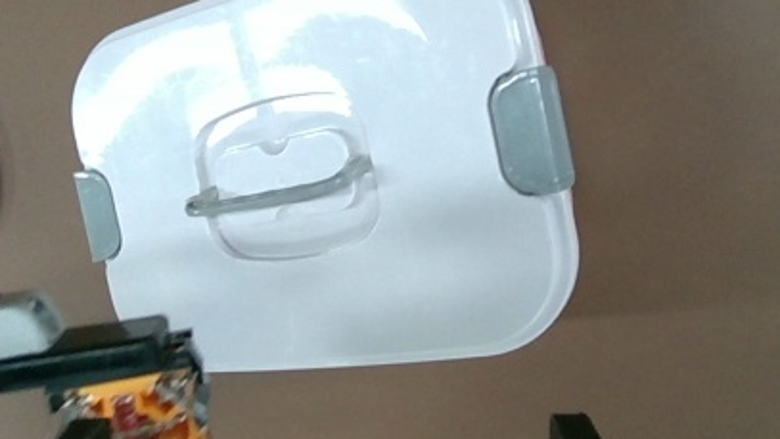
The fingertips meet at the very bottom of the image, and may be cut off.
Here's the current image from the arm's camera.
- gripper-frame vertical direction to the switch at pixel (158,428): down
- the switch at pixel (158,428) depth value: 24.9 cm
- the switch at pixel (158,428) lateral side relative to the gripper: left
